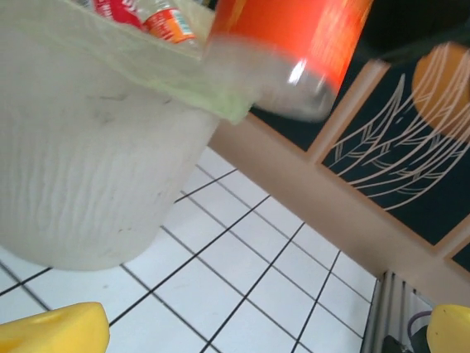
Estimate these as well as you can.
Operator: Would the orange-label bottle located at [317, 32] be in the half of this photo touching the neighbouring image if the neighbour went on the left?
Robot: no
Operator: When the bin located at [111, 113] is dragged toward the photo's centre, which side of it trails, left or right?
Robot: left
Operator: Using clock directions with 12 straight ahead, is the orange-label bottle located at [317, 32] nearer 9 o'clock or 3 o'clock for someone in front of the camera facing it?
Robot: 9 o'clock
